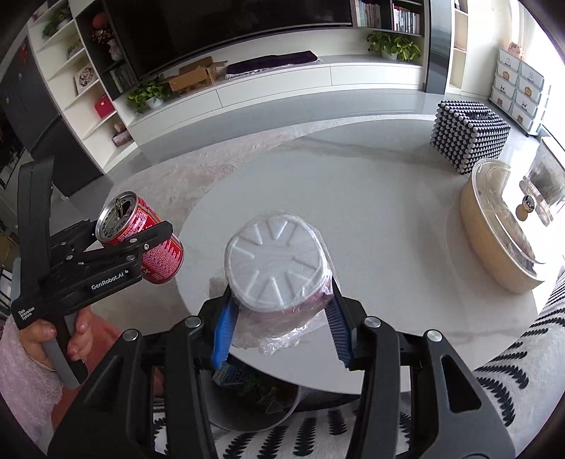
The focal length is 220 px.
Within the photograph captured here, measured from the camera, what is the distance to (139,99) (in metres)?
1.261

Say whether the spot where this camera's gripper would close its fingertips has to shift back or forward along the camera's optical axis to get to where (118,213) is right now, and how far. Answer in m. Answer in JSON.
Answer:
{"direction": "forward", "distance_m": 0.029}

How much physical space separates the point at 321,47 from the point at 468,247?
1.953m

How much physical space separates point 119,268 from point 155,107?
193.9 centimetres

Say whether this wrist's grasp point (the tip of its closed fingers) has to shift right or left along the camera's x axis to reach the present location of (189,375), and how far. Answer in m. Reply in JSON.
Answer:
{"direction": "left", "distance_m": 0.029}

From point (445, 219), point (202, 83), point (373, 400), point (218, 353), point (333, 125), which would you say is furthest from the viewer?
point (202, 83)

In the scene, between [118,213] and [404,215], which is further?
[404,215]

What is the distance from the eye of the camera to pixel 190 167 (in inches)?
45.24

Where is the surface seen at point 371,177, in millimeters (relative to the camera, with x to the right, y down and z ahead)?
(152, -84, 341)

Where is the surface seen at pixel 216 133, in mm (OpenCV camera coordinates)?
(-440, -632, 1327)

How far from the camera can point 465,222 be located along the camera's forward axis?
9.67 inches

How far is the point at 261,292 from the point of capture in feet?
0.309

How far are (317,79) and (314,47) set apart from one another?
41.2cm

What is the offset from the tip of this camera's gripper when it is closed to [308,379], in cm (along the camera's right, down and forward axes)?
(2.8, 13.2, 6.7)

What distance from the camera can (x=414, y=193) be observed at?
1.012 feet

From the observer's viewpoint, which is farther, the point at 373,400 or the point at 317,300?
the point at 317,300

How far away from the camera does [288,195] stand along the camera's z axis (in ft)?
1.148

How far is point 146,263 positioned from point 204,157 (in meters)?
1.144

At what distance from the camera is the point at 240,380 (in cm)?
41.7

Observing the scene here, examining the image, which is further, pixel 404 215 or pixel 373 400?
pixel 404 215

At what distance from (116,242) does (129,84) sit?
1.990 meters

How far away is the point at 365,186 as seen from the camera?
0.334 metres

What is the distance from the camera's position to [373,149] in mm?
383

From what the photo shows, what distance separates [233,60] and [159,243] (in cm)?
192.2

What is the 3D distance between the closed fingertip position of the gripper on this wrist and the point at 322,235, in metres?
0.179

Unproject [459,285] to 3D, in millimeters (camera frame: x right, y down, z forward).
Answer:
(239, 78, 212)

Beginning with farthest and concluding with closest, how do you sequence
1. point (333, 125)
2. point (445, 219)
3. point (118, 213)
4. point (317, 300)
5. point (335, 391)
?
point (333, 125) → point (445, 219) → point (335, 391) → point (118, 213) → point (317, 300)
